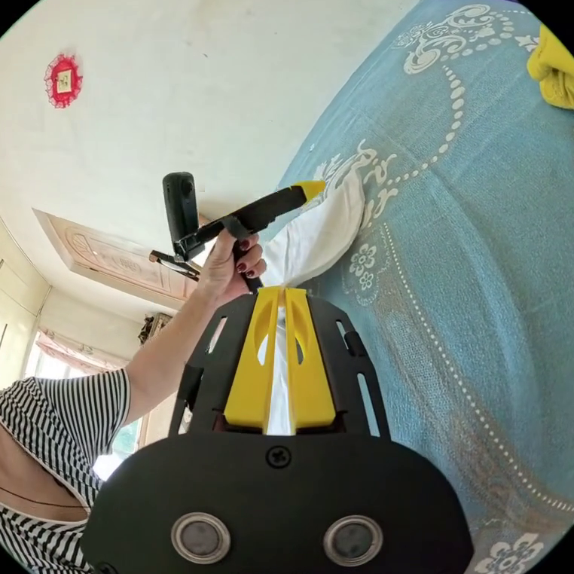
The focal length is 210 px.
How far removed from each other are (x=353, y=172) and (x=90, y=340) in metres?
3.538

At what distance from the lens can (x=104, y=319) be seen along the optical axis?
235.3cm

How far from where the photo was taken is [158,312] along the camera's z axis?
2.131m

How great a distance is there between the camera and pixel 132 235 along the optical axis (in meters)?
1.038

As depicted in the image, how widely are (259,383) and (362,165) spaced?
29.4 centimetres

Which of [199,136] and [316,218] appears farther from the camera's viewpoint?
[199,136]

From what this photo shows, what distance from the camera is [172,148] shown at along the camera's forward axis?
1.973ft

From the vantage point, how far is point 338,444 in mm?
46

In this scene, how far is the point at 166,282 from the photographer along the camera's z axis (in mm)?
1704

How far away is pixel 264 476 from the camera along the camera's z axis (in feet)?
0.125

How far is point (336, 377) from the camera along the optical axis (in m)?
0.071

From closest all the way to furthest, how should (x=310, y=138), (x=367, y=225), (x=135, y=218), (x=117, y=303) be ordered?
(x=367, y=225) → (x=310, y=138) → (x=135, y=218) → (x=117, y=303)

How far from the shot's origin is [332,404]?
0.062 meters

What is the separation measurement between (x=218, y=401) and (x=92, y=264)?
7.989 ft

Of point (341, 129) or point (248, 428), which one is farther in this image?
point (341, 129)

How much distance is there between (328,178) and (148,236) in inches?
44.18

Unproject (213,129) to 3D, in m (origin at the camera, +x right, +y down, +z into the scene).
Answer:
(-0.232, -0.512, 0.555)

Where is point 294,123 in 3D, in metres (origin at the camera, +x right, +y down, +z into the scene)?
(0.025, -0.491, 0.528)

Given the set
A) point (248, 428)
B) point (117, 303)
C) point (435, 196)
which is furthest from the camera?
point (117, 303)

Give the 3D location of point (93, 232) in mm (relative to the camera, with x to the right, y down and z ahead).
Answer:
(-1381, -411, 1105)

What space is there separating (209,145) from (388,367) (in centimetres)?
79.1

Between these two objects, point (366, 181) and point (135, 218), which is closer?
point (366, 181)

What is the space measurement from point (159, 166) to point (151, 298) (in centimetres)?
164.0
